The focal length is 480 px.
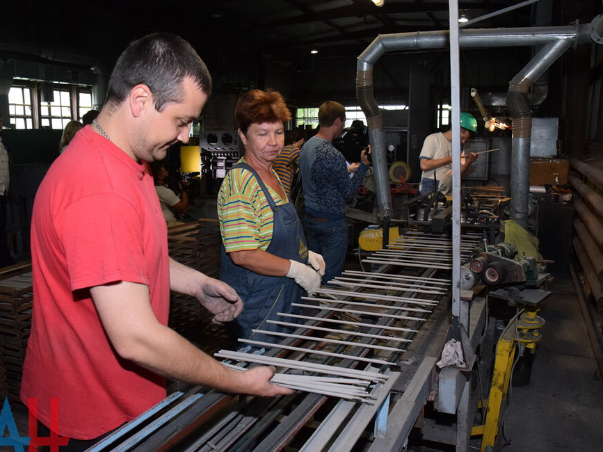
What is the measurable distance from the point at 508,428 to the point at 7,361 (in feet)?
11.5

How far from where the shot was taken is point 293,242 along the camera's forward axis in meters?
2.43

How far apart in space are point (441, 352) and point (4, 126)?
8965 millimetres

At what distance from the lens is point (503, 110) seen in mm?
10559

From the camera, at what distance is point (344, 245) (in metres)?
4.00

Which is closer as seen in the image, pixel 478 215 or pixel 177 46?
pixel 177 46

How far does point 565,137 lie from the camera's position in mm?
8045

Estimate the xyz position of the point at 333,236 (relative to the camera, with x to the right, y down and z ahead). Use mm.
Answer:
(259, 87, 3928)

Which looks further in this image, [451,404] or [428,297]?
[428,297]

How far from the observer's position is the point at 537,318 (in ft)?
10.4

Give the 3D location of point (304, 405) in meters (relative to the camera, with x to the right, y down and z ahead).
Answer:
(0.01, 0.51, 1.38)

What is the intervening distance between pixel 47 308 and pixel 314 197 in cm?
291

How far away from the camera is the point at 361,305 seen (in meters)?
2.13

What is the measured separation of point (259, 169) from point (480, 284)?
1242mm

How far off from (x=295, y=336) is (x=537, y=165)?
6.40 m

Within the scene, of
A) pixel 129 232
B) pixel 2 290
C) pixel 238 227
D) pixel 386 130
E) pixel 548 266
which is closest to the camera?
pixel 129 232

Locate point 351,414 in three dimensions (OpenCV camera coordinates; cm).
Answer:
(14, 53, 136)

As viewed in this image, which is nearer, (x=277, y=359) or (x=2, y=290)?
(x=277, y=359)

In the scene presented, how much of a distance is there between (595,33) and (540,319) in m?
2.08

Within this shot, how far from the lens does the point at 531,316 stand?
3.12 m

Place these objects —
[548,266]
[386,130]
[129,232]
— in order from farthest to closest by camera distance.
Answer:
[386,130], [548,266], [129,232]

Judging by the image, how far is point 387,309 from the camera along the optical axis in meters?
2.18

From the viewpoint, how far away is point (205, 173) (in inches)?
390
